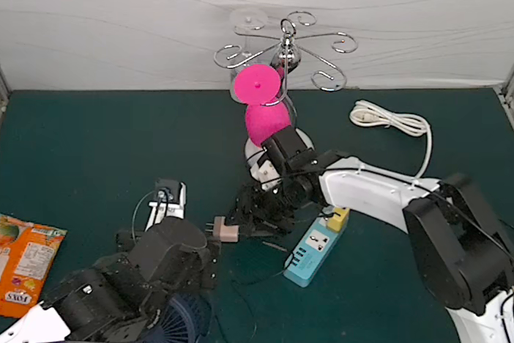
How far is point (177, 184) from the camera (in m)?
0.677
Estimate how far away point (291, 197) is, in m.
0.864
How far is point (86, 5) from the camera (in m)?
1.094
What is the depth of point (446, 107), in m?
1.223
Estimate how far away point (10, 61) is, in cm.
121.1
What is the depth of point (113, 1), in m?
1.089
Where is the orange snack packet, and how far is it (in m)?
(16, 261), 0.935 m
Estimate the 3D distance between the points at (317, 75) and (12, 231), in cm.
61.2
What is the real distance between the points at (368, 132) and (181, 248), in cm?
68.9
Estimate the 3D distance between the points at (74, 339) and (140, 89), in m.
0.856
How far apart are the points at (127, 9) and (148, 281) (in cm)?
69.4
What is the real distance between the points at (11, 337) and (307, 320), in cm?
54.1
